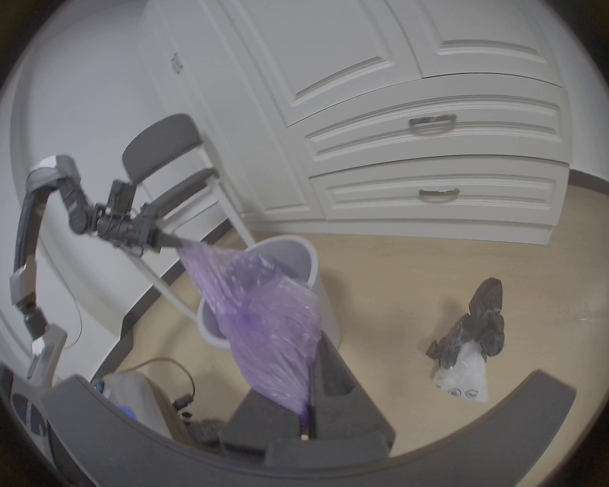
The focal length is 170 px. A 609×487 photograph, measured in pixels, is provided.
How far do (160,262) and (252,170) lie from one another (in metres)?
0.97

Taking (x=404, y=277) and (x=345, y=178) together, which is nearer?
(x=404, y=277)

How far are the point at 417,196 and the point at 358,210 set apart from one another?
0.643ft

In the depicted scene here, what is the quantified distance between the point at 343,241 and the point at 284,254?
1.191 ft

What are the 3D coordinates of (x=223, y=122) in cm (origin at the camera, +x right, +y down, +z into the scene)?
(-34.2, -51.4, 57.0)

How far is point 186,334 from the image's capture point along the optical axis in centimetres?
53.9

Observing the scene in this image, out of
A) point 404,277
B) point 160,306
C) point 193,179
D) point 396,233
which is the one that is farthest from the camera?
point 160,306

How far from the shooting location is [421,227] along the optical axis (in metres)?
0.47

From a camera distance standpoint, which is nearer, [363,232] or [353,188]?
[353,188]

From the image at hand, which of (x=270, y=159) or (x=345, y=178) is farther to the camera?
(x=270, y=159)

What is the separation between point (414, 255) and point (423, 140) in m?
0.32

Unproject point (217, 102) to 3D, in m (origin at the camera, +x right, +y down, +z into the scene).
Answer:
(-0.354, -0.577, 0.506)

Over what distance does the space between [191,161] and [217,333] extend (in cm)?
121.7

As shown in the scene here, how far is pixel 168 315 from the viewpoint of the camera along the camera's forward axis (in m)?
0.70

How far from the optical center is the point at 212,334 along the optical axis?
0.670 ft

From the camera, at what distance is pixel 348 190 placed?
1.708 ft

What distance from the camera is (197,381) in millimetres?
359

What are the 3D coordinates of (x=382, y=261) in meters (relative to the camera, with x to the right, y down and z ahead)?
(0.242, 0.055, 0.488)

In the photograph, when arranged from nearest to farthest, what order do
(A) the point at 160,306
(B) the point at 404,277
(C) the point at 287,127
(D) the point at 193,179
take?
(D) the point at 193,179 < (B) the point at 404,277 < (C) the point at 287,127 < (A) the point at 160,306

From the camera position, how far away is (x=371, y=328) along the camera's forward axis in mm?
346

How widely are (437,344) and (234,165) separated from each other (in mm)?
939

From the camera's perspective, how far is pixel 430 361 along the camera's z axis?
0.23m

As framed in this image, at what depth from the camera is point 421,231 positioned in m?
0.47
